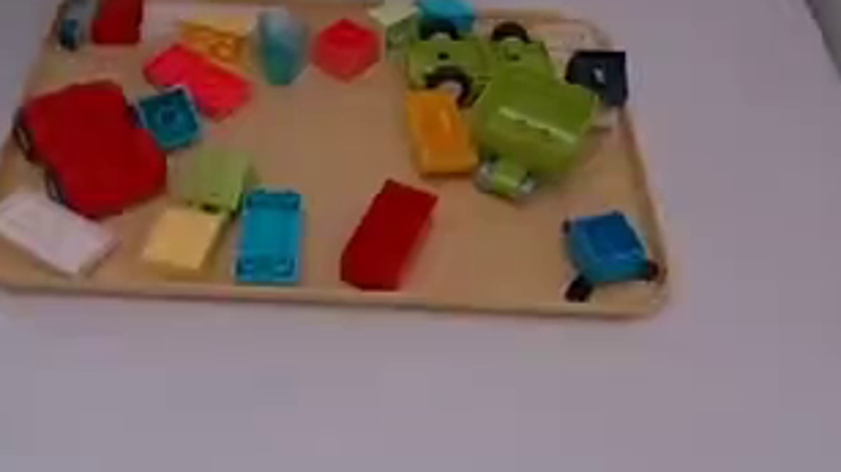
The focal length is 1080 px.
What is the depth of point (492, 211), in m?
0.629
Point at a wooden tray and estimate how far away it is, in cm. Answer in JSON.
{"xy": [323, 135], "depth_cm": 66.0}
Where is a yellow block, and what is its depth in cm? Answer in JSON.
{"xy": [184, 236], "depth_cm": 56.5}
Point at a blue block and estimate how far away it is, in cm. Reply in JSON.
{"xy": [268, 257], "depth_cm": 56.0}
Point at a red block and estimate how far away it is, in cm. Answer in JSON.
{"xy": [378, 255], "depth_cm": 56.6}
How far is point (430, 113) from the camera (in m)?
0.656
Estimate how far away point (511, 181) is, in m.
0.627
